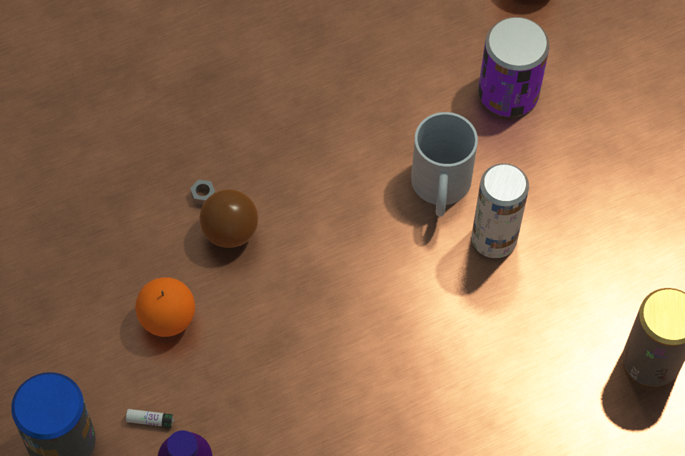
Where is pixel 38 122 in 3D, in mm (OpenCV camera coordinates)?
(-362, -125, 2019)

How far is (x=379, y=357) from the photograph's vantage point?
74.09 inches

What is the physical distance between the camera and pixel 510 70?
76.24 inches

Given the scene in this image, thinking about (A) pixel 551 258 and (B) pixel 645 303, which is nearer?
(B) pixel 645 303

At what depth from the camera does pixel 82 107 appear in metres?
2.030

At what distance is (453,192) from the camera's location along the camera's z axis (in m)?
1.948

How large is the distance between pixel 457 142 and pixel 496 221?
149mm

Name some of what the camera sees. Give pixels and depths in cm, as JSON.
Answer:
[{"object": "nut", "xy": [200, 187], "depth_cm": 197.2}, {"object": "battery", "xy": [150, 417], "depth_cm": 183.1}]

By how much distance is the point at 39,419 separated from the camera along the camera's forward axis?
1727 mm

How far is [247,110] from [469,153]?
275 millimetres

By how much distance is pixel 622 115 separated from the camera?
2.031 m

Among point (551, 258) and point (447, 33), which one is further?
point (447, 33)

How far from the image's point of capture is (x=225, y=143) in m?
2.008

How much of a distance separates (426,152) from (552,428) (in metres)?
0.364

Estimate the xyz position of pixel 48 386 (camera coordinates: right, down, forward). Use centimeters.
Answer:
(-30.3, 16.3, 174.4)

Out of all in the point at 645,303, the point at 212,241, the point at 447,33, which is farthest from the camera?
the point at 447,33

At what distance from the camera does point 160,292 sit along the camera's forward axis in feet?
6.068

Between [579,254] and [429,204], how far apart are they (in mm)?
183
